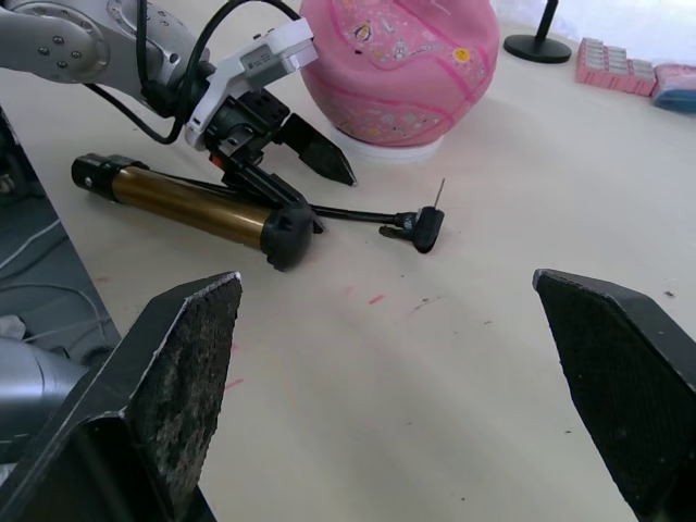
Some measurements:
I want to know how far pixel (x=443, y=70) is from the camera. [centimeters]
Around 30.5cm
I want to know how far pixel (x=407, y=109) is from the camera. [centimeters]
Around 31.6cm
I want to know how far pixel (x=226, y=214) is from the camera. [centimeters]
Around 27.8cm
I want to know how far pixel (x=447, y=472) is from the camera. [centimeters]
Around 18.7cm
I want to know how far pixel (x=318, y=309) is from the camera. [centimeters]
Around 25.4cm
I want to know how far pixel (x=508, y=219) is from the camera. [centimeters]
Around 32.6cm
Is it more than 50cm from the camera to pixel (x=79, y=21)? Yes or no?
No
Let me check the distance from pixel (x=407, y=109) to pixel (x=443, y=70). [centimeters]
Around 3.7cm
